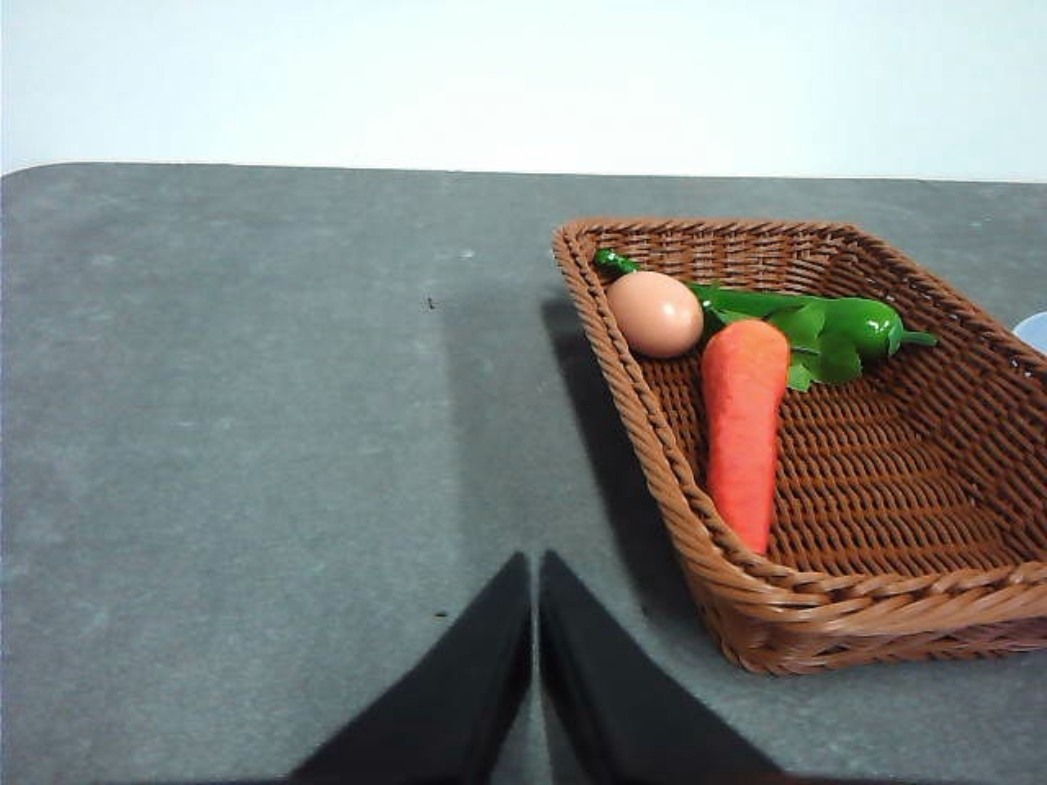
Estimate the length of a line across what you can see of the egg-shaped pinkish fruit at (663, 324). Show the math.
Actual size ≈ 5.0 cm
Opposite edges: (637, 272), (678, 354)
Apparent size = sqrt((678 - 637)^2 + (354 - 272)^2) = 92 px
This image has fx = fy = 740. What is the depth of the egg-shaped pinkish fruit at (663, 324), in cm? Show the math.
Distance = focal length * actual size / apparent size = 740 * 5.0 / 92 = 40.2 cm
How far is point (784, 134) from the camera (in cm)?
75.2
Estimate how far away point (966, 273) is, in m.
0.581
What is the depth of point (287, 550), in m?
0.292
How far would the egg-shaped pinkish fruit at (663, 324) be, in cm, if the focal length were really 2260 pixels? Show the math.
Distance = focal length * actual size / apparent size = 2260 * 5.0 / 92 = 122.8 cm
